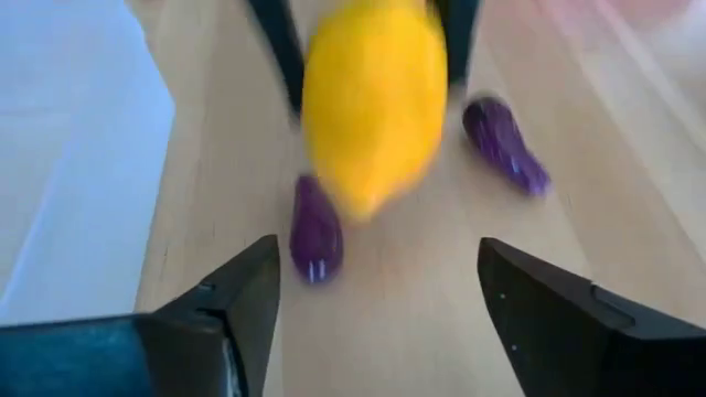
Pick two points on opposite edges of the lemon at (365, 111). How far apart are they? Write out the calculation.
Physical span ≈ 4.3 cm
Edges: (302, 111), (445, 111)
Span in the image = 445 − 302 = 143 px
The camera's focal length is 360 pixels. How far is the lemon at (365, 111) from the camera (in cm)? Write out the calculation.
Depth = focal length × physical span ÷ span in the image = 360 × 4.3 ÷ 143 = 10.8 cm
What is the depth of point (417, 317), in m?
0.157
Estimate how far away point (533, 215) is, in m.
0.177
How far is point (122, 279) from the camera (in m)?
0.165
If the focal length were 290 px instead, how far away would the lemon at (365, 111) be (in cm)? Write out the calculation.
Depth = focal length × physical span ÷ span in the image = 290 × 4.3 ÷ 143 = 8.7 cm
